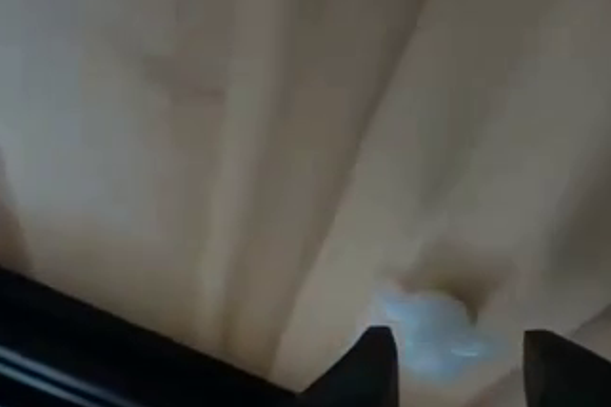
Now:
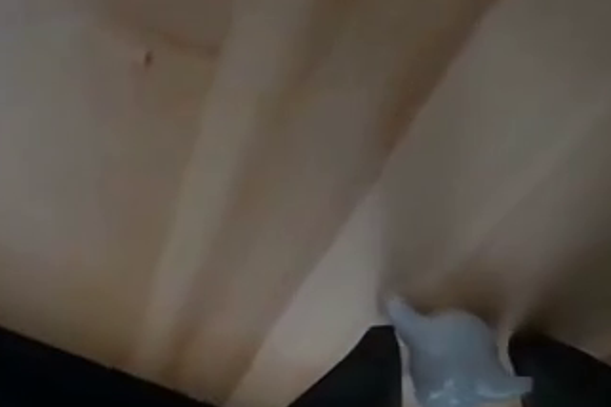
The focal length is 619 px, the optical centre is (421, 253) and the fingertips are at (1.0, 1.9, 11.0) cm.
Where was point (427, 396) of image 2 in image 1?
[422, 363]
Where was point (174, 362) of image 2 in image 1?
[224, 339]
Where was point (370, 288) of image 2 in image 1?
[367, 272]
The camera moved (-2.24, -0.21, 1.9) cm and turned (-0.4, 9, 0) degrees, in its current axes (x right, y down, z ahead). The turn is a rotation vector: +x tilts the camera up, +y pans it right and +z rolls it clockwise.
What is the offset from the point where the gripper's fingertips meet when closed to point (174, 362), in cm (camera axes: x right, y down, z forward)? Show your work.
In image 1: (224, 339)
Lens distortion: small
Without the rotation = (224, 339) rotated by (0.4, -9, 0) degrees = (111, 340)
Shift in x = 111 - 174 = -63 px
Pixels from centre = 111 - 421 = -310 px
Depth = (focal length * move right - pixels from centre * move ahead) / shift = (619 * (-2.24) - (-310) * 1.9) / (-63) = (-1386.56 - (-589)) / (-63) = -797.56 / (-63) = 12.7 cm
Right of the camera = (x - centre x) * depth / focal length = (174 - 421) * 12.7 / 619 = -5.1 cm
Down from the camera = (y - centre y) * depth / focal length = (362 - 253) * 12.7 / 619 = 2.2 cm
Offset = (right, down, depth) - fingertips = (-5.1, 2.2, 12.7) - (1.0, 1.9, 11.0) = (-6.1, 0.3, 1.7) cm
Between the fingers? no
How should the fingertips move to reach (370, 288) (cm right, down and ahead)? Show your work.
In image 1: (367, 272)
Lens distortion: small
Without the rotation = (367, 272) rotated by (0.4, -9, 0) degrees = (267, 268)
Shift in x = 267 - 370 = -103 px
Pixels from centre = 267 - 421 = -154 px
Depth = (focal length * move right - pixels from centre * move ahead) / shift = (619 * (-2.24) - (-154) * 1.9) / (-103) = (-1386.56 - (-292.6)) / (-103) = -1093.96 / (-103) = 10.6 cm
Right of the camera = (x - centre x) * depth / focal length = (370 - 421) * 10.6 / 619 = -0.9 cm
Down from the camera = (y - centre y) * depth / focal length = (288 - 253) * 10.6 / 619 = 0.6 cm
Offset = (right, down, depth) - fingertips = (-0.9, 0.6, 10.6) - (1.0, 1.9, 11.0) = (-1.9, -1.3, -0.4) cm
Between the fingers? maybe
